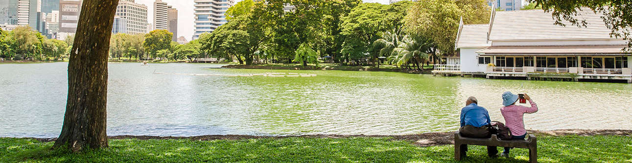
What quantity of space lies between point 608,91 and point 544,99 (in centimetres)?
725

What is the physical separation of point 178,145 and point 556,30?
36.6 metres

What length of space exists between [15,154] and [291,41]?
4963 cm

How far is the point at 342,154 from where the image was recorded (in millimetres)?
5691

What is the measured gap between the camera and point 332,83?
2761cm

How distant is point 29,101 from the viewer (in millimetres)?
15211

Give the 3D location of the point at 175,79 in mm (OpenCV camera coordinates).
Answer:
(-10563, -129, 30344)

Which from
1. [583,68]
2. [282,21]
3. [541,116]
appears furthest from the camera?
[282,21]

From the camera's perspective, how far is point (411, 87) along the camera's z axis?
2397cm

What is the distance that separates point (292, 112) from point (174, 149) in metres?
6.94

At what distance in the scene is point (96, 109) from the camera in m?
5.50

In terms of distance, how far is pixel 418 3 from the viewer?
42.1 m

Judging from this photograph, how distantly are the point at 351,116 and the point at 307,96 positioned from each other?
5.94 metres

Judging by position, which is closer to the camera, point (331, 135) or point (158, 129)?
point (331, 135)

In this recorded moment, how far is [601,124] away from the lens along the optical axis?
10773 mm

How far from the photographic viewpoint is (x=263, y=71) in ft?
162

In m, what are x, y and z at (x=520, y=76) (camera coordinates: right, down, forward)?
(16.53, -0.42, 32.69)

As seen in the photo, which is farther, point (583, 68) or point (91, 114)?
point (583, 68)

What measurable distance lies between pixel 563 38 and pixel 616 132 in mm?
29585

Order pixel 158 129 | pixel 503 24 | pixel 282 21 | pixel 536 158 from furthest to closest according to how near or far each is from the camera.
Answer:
pixel 282 21, pixel 503 24, pixel 158 129, pixel 536 158

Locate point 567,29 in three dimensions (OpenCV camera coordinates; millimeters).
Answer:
(21233, -4408, 34125)

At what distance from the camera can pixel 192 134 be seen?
30.1 feet

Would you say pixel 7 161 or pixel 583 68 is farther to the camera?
pixel 583 68
